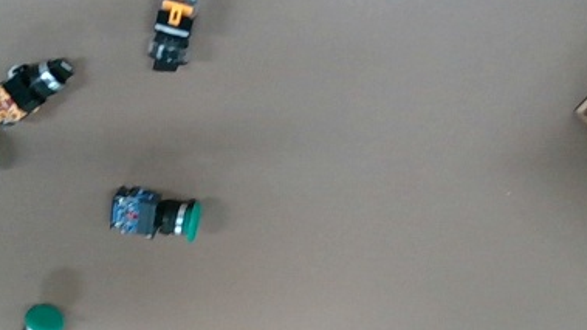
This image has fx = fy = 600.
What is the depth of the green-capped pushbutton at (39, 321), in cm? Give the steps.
True size ≈ 3.6 cm
Edge pixels: (25, 321), (64, 321)
Size in the image = 64 − 25 = 39 px
Distance from the camera = focal length × true size ÷ size in the image = 600 × 3.6 ÷ 39 = 55.4 cm
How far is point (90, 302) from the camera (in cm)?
60.3
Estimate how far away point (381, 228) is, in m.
0.572
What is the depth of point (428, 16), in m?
0.503
